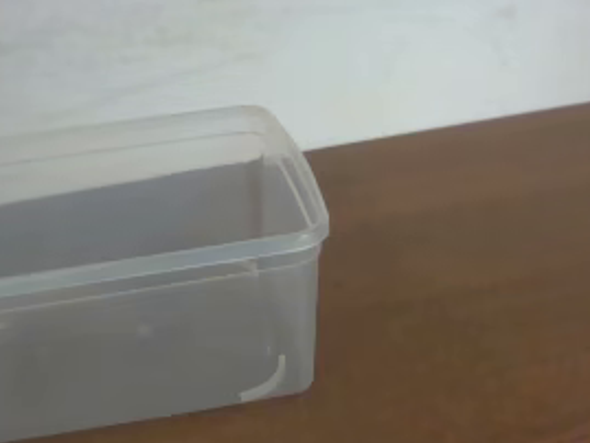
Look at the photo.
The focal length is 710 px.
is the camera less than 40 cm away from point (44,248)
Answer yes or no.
no
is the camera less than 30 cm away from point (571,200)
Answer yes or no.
no
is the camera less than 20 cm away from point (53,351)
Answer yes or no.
no
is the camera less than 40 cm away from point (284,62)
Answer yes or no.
no
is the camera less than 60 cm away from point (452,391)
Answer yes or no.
yes
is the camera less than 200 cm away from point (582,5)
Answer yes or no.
yes
